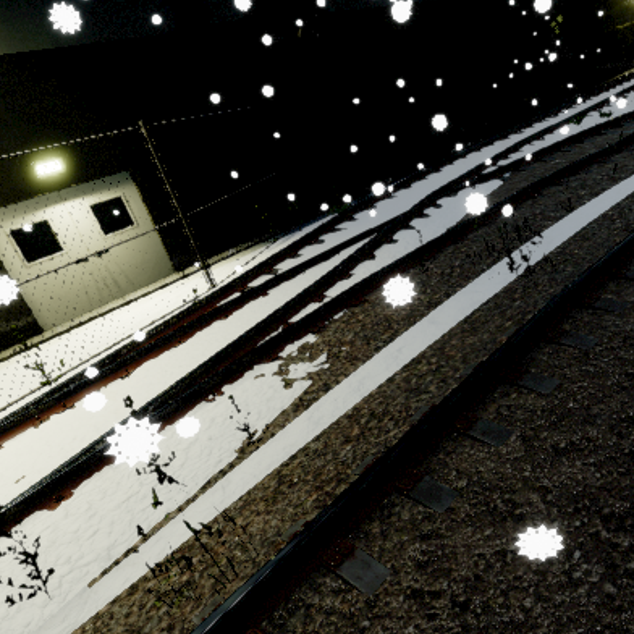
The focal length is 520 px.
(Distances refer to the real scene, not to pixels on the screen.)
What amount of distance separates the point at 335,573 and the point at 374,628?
404 mm

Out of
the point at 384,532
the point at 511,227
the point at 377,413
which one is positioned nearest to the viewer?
the point at 384,532

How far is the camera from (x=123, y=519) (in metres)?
4.18

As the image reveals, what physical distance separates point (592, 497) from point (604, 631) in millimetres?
778

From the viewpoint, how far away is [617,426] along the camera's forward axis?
3071mm

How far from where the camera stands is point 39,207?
11.4 metres

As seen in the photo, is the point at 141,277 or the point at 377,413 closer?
the point at 377,413

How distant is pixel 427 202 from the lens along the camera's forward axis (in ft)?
33.4

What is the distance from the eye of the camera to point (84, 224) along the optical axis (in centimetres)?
1186

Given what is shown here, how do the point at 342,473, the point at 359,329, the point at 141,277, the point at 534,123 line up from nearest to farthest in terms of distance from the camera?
1. the point at 342,473
2. the point at 359,329
3. the point at 141,277
4. the point at 534,123

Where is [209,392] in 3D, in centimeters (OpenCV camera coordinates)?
(-105, 77, 550)

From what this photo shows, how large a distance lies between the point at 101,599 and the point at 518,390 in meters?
3.20

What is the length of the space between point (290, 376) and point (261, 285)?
10.3 ft

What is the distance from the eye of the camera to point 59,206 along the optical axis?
11549 mm

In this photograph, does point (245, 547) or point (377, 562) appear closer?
point (377, 562)

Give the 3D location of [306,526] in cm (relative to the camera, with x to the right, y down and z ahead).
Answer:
(-4, 120, 298)

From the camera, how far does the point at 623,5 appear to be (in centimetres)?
2764

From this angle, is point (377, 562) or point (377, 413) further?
point (377, 413)

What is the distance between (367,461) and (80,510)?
7.85ft

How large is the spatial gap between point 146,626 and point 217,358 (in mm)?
3157

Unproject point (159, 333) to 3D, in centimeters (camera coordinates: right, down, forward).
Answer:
(-219, 26, 787)

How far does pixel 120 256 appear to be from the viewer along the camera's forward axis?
12.3m

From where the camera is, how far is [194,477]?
14.5 ft
